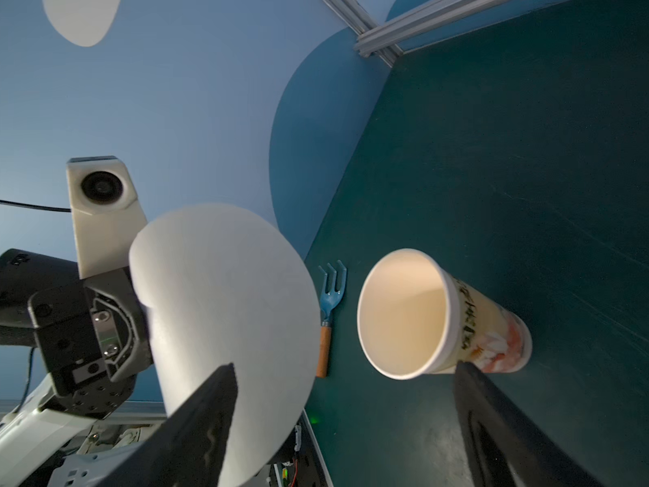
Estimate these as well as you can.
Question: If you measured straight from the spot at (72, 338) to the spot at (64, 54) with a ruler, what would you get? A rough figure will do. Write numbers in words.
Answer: twenty-one inches

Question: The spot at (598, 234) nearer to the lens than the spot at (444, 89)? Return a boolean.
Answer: true

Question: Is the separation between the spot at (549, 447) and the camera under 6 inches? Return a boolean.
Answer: true

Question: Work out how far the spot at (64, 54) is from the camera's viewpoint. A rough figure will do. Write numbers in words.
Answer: eighteen inches

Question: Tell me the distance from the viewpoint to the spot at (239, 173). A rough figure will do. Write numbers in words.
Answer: twenty-five inches

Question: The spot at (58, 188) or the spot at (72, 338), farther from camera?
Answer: the spot at (58, 188)

